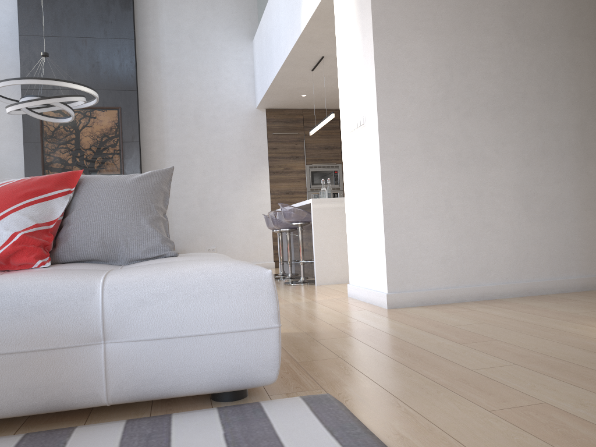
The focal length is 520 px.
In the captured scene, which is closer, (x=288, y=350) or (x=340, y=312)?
(x=288, y=350)

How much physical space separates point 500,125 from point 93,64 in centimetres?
581

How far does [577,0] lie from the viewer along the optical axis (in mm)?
3722

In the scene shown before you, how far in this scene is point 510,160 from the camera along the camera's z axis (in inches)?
140

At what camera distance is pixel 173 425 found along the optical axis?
139 cm

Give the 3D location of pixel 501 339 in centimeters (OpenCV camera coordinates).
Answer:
(89, 51, 227)

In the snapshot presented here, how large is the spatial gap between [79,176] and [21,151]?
19.5ft

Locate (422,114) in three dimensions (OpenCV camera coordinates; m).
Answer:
(0.82, -0.72, 3.41)

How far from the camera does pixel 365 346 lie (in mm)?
2275

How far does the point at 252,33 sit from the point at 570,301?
6414mm

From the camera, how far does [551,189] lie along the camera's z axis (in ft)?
11.9

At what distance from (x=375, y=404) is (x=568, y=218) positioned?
110 inches

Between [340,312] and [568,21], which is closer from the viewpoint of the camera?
[340,312]

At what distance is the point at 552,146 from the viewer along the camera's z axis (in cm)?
363

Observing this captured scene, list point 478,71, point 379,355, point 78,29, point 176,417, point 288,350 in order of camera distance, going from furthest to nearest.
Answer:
point 78,29
point 478,71
point 288,350
point 379,355
point 176,417

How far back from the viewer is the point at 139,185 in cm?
221

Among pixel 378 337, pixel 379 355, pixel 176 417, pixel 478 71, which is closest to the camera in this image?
pixel 176 417

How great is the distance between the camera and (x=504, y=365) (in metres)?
1.84

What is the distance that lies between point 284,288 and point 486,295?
2029 mm

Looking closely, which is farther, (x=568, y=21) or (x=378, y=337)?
(x=568, y=21)

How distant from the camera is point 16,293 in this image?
1403mm

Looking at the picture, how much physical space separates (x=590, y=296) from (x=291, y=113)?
5647 mm

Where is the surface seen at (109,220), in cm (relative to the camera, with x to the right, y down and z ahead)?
(-76, -1, 209)
